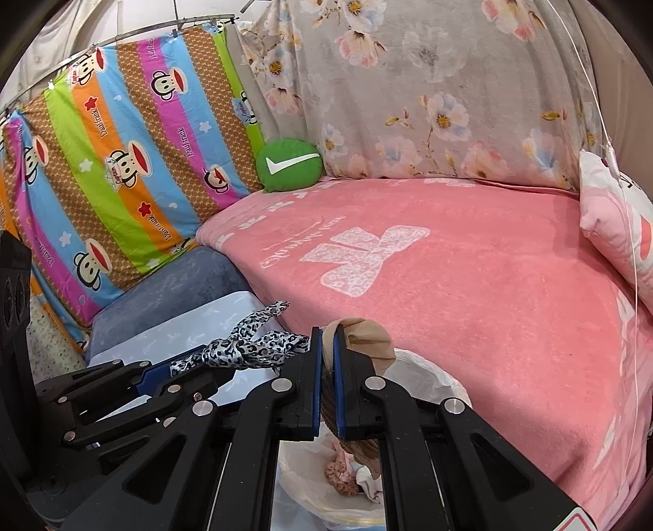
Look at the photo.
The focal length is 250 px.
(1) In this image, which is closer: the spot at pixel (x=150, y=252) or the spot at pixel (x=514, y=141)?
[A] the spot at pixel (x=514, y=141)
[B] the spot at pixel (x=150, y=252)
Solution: A
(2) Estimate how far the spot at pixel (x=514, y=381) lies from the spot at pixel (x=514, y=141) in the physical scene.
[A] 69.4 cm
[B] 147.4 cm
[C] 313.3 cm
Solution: A
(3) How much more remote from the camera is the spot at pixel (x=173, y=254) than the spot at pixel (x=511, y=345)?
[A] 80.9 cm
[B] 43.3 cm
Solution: A
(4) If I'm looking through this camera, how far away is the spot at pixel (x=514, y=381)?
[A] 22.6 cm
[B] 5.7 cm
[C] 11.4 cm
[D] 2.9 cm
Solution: A
